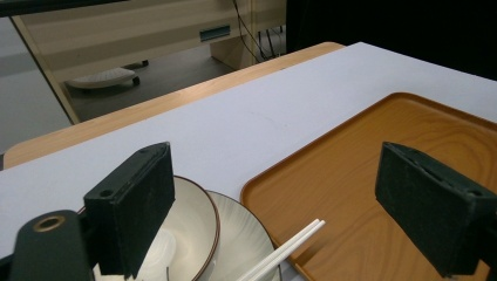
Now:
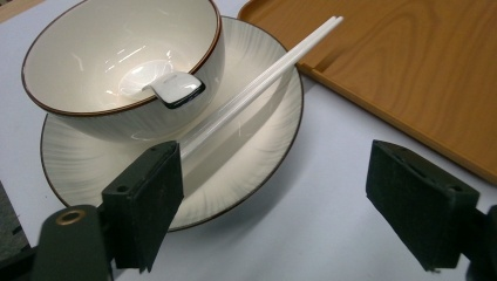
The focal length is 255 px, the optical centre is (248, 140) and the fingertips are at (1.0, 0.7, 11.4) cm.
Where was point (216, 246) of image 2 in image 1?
out of view
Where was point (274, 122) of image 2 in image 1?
out of view
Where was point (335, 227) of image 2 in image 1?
out of view
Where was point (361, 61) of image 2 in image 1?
[341, 257]
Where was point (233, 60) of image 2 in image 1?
[228, 238]
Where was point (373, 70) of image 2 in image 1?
[351, 270]
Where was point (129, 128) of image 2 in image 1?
out of view
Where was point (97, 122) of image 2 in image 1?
out of view
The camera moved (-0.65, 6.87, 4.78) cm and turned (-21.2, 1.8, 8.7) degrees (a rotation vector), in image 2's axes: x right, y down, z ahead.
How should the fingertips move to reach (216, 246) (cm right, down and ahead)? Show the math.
Match in image 1: out of view, so can't triangulate
Depth by eye ≈ 15.4 cm
Right of the camera = (x - centre x) * depth / focal length = (216 - 248) * 15.4 / 255 = -1.9 cm
Down from the camera = (y - centre y) * depth / focal length = (246 - 140) * 15.4 / 255 = 6.4 cm
From the fingertips = (right, down, depth) - fingertips = (-1.9, 6.4, 15.4) - (1.0, 0.7, 11.4) = (-2.9, 5.7, 4.0) cm
Between the fingers? no
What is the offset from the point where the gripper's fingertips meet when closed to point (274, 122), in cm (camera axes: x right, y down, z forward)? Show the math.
Match in image 1: out of view, so can't triangulate
Depth by eye ≈ 17.8 cm
Right of the camera = (x - centre x) * depth / focal length = (274 - 248) * 17.8 / 255 = 1.8 cm
Down from the camera = (y - centre y) * depth / focal length = (122 - 140) * 17.8 / 255 = -1.3 cm
From the fingertips = (right, down, depth) - fingertips = (1.8, -1.3, 17.8) - (1.0, 0.7, 11.4) = (0.8, -2.0, 6.4) cm
Between the fingers? no
